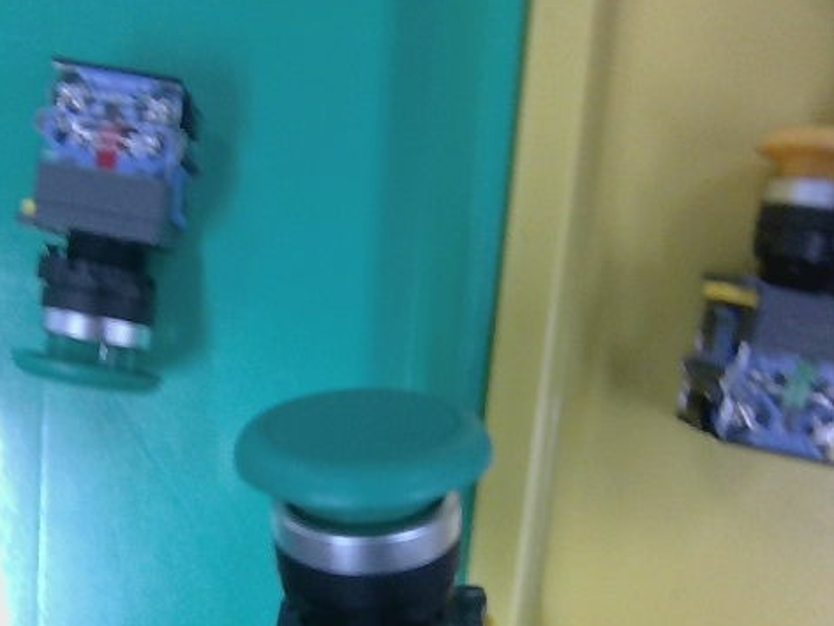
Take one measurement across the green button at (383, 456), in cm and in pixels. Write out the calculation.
Physical size ≈ 4.2 cm
Edge pixels: (237, 456), (491, 456)
Size in pixels = 491 - 237 = 254 px
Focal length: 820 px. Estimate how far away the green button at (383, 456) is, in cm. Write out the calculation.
Distance from the camera = focal length × physical size / size in pixels = 820 × 4.2 / 254 = 13.6 cm
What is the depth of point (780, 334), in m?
0.202
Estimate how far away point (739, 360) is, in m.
0.205
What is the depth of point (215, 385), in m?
0.236
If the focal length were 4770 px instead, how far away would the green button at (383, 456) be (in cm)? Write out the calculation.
Distance from the camera = focal length × physical size / size in pixels = 4770 × 4.2 / 254 = 78.9 cm
